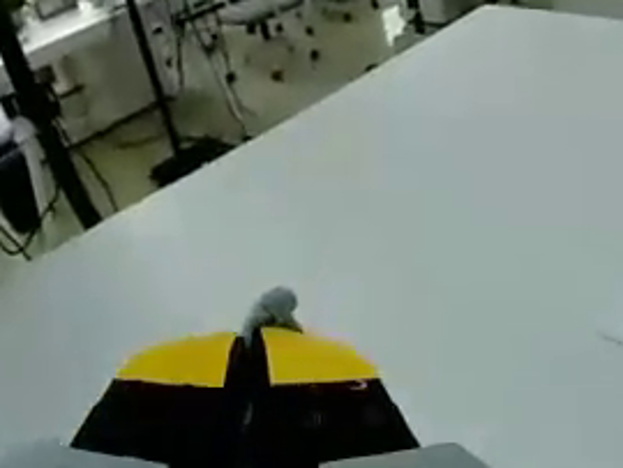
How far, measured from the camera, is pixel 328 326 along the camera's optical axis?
34.9 centimetres

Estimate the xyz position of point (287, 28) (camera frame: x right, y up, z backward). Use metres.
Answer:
(-0.160, 1.540, -3.433)

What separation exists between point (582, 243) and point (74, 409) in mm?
399

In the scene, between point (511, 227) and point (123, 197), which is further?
point (123, 197)

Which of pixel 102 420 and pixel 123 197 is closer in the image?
pixel 102 420

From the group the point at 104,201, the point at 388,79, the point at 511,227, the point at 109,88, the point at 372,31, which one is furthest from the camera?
the point at 372,31

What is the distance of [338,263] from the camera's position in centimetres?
39.9

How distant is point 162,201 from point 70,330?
19.2 centimetres

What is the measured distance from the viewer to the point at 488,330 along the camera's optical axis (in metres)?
0.32

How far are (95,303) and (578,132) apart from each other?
504 millimetres

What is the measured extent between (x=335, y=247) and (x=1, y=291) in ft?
1.11

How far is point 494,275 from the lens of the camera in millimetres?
351

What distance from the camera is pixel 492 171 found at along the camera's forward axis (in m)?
0.45

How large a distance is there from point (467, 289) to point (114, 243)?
337 mm

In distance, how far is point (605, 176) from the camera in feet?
1.30

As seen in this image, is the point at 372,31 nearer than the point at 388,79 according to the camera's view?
No

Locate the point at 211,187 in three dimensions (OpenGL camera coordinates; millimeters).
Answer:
(-109, 50, -524)

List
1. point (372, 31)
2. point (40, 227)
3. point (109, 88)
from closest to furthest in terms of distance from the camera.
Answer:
1. point (40, 227)
2. point (109, 88)
3. point (372, 31)

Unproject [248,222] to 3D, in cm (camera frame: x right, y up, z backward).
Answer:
(-6.0, 1.1, -46.5)

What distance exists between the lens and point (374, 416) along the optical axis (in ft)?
0.28

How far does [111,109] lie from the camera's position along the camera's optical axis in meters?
2.69

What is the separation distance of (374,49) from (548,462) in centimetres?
282.9

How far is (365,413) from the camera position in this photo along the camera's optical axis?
0.278ft
